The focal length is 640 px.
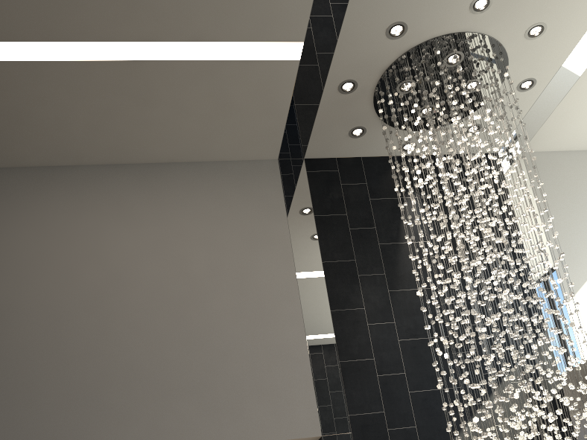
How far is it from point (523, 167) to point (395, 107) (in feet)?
6.48

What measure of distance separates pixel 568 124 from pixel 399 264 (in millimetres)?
2554

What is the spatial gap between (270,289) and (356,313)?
36.5 inches

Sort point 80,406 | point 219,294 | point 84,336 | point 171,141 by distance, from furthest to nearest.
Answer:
point 171,141, point 219,294, point 84,336, point 80,406

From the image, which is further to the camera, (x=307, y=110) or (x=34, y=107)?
(x=307, y=110)

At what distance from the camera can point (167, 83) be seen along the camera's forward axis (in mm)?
6242

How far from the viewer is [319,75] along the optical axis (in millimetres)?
6477

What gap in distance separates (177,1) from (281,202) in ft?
7.67

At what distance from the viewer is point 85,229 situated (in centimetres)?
662

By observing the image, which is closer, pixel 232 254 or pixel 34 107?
pixel 34 107

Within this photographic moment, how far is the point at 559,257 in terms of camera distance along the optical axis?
5.43 meters

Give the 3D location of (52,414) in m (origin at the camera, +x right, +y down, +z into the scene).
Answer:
(-2.21, 1.73, 5.58)

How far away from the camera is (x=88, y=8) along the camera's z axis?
5458 millimetres

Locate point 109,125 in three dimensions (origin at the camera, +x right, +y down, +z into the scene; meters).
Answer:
(-1.78, -0.89, 6.58)

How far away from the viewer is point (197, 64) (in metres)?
6.12

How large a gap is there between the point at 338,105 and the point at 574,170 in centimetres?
317

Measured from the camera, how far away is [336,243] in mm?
7015

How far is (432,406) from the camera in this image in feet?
20.4

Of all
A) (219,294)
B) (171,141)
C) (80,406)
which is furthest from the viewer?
(171,141)

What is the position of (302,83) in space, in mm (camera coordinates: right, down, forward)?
(74, -1239, 6520)

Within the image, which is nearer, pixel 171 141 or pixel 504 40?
pixel 504 40

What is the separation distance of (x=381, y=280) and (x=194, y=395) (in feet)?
7.68

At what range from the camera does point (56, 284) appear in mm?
6260
